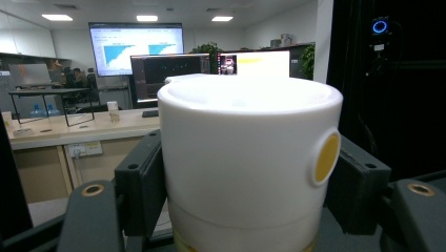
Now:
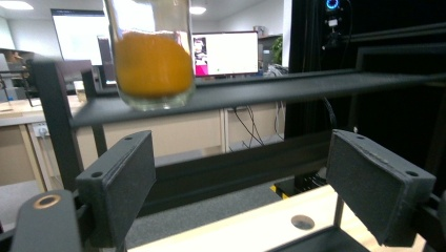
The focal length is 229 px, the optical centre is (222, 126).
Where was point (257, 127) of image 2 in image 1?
hidden
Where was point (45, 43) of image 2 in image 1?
[82, 51]
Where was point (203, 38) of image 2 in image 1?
[234, 56]
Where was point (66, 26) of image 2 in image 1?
[102, 40]
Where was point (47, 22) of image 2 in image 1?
[85, 32]
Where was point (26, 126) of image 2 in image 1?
[63, 147]
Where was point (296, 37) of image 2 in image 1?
[335, 61]
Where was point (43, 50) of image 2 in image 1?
[80, 58]
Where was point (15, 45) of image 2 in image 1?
[56, 53]
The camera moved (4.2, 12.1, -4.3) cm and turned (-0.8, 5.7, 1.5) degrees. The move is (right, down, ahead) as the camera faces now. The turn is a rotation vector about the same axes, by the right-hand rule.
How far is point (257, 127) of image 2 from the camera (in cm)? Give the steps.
In image 1: hidden, so can't triangulate
Depth by eye ≈ 163.5 cm
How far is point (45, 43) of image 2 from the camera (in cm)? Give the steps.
In image 1: (82, 51)
Lens distortion: small
With the camera's turn undone = (82, 51) rotated by (0.8, -5.7, -1.5) degrees = (46, 46)
Disparity in y = 46 − 43 = 3 px, too small to triangulate
Depth by eye ≈ 456.5 cm
